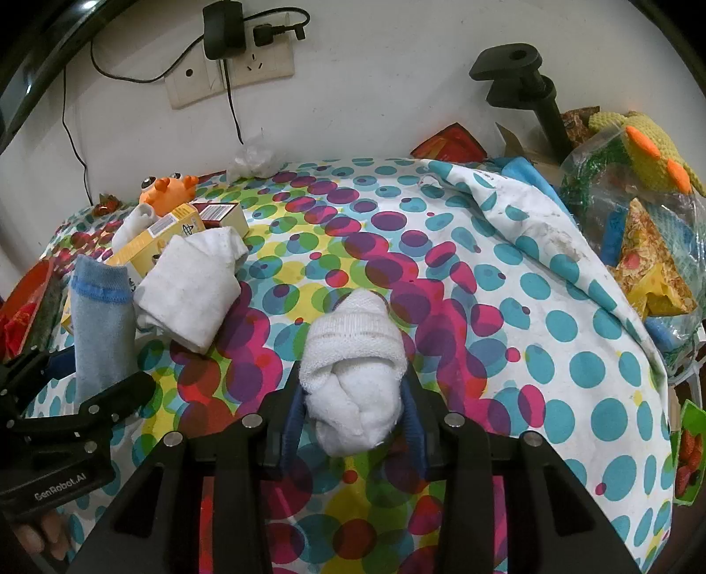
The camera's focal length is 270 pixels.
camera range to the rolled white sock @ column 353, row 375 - 94 mm
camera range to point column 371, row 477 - 95 mm
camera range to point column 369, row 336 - 99 mm
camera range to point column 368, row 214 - 214 mm
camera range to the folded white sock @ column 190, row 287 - 120 mm
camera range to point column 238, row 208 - 191 mm
